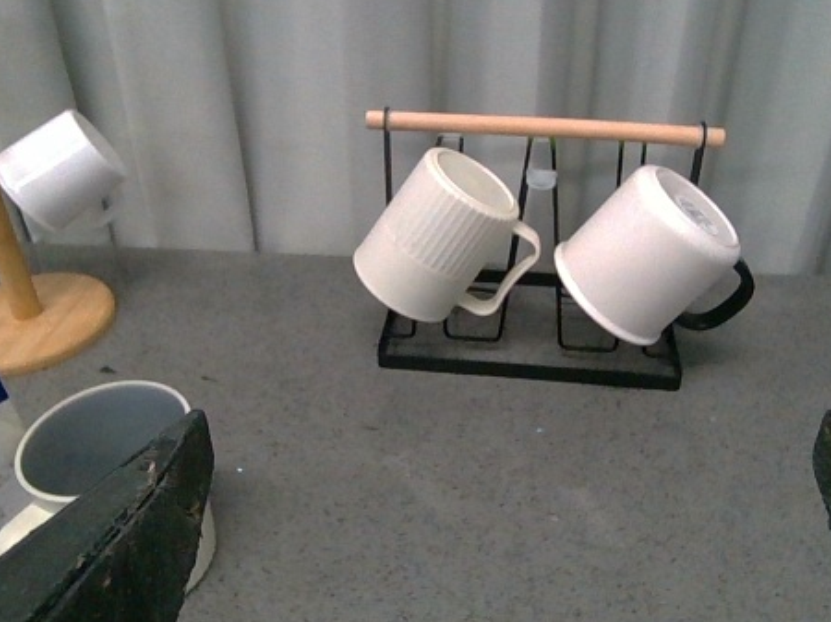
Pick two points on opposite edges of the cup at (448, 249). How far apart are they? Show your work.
Actual size ~ 11.4 cm
Opposite edges: (401, 314), (500, 181)
Size in pixels = sqrt((500 - 401)**2 + (314 - 181)**2) = 166 px
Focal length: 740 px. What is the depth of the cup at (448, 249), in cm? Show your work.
Distance = focal length * actual size / size in pixels = 740 * 11.4 / 166 = 50.8 cm
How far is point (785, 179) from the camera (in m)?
0.650
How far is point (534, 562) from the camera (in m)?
0.409
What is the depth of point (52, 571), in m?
0.068
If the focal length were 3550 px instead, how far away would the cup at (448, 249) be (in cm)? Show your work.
Distance = focal length * actual size / size in pixels = 3550 * 11.4 / 166 = 243.8 cm
